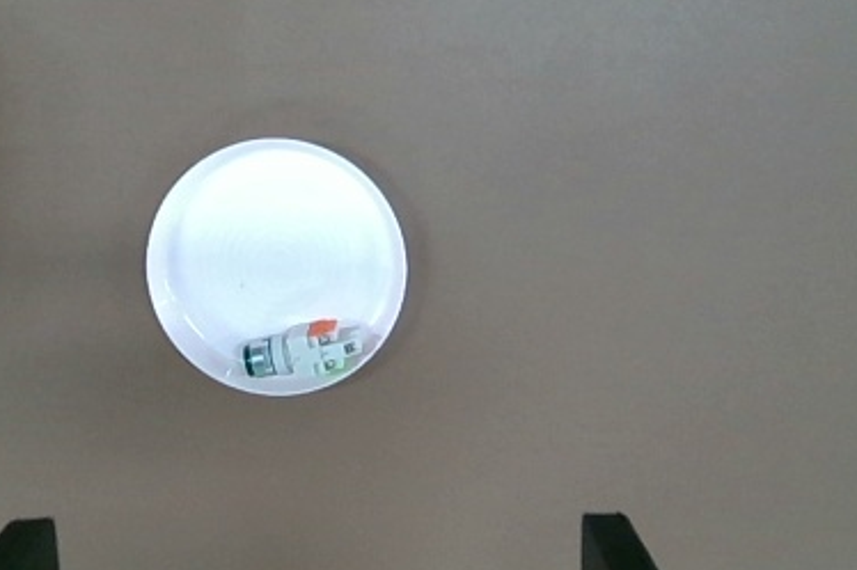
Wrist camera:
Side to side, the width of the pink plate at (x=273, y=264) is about 19 centimeters.
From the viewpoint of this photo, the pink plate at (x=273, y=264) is 64 centimeters away.
